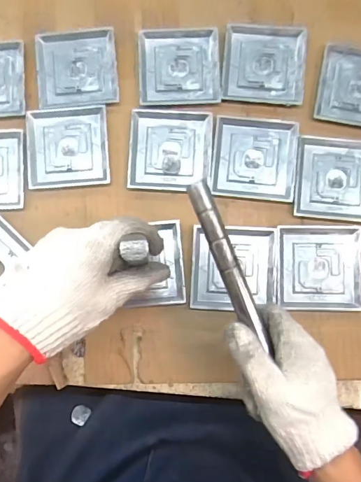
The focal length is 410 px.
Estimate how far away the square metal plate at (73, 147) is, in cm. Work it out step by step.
Endpoints: (26, 145), (108, 145)
Physical span ~ 9.2 cm
Apparent span = 108 - 26 = 82 px
Depth = focal length * physical span / apparent span = 410 * 9.2 / 82 = 46.0 cm
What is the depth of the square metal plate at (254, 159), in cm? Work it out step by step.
Endpoints: (213, 155), (296, 162)
Physical span ~ 9.2 cm
Apparent span = sqrt((296 - 213)**2 + (162 - 155)**2) = 83 px
Depth = focal length * physical span / apparent span = 410 * 9.2 / 83 = 45.4 cm
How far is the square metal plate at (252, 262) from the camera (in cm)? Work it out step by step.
Endpoints: (191, 267), (277, 267)
Physical span ~ 9.2 cm
Apparent span = 277 - 191 = 86 px
Depth = focal length * physical span / apparent span = 410 * 9.2 / 86 = 43.9 cm
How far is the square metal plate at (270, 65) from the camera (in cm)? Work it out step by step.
Endpoints: (223, 64), (305, 64)
Physical span ~ 9.3 cm
Apparent span = 305 - 223 = 82 px
Depth = focal length * physical span / apparent span = 410 * 9.3 / 82 = 46.5 cm
